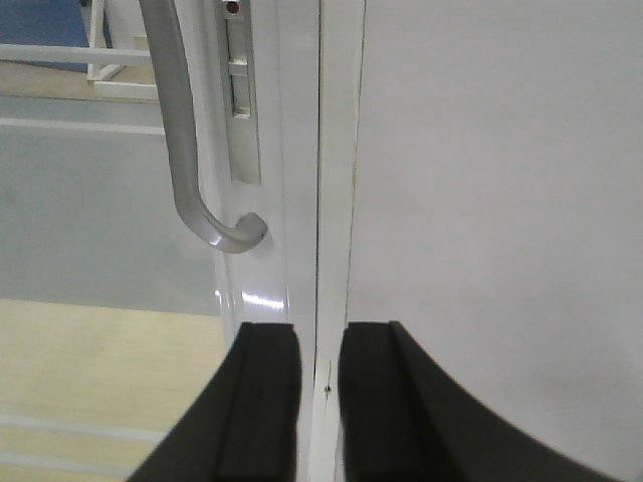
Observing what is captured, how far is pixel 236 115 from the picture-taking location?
41.0 cm

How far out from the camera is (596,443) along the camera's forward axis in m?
0.605

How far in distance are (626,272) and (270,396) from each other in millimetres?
488

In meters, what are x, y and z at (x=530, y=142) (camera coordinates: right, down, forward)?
(0.173, -0.065, 0.413)

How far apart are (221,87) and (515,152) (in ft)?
0.809

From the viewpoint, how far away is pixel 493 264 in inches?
19.12

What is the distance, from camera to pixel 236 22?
370 millimetres

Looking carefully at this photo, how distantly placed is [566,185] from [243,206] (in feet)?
0.924

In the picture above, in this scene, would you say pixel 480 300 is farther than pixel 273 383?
Yes

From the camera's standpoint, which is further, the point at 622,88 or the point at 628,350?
the point at 628,350

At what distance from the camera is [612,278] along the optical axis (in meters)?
0.477

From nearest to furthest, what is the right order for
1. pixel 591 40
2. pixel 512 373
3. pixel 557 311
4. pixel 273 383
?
pixel 273 383, pixel 591 40, pixel 557 311, pixel 512 373

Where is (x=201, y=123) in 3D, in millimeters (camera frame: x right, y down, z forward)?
(-94, -78, 399)

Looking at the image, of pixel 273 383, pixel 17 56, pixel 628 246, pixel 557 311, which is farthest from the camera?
pixel 557 311

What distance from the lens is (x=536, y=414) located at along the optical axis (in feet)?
1.948

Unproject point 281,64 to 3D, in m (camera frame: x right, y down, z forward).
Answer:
(-0.030, -0.120, 0.385)

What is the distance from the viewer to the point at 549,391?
1.874 feet

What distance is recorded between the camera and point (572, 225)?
1.481 feet

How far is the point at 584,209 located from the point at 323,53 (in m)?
0.264

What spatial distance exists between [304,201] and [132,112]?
0.548 feet

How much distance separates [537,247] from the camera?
469 mm

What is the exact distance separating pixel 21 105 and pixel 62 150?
0.048 metres

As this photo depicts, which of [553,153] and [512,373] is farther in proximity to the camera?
[512,373]
